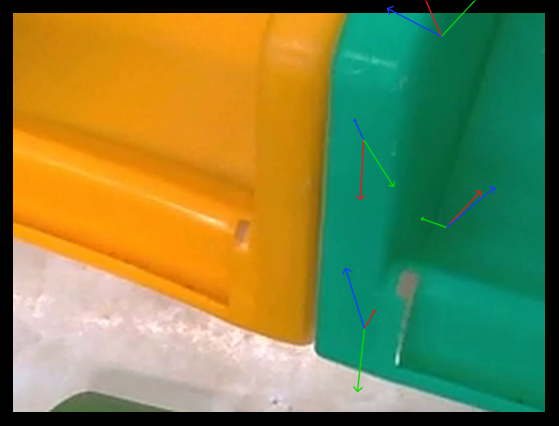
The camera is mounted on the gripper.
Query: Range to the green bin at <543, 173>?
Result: 6.5 in
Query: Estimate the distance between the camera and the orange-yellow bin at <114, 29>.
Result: 7.9 in
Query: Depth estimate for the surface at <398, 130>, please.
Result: 4.1 in
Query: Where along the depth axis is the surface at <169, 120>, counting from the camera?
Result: 7.6 in
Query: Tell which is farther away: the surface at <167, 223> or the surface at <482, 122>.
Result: the surface at <482, 122>
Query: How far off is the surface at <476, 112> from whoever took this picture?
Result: 6.7 in
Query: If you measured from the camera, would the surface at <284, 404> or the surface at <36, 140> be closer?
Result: the surface at <36, 140>
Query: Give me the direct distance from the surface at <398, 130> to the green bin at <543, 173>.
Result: 2.9 in
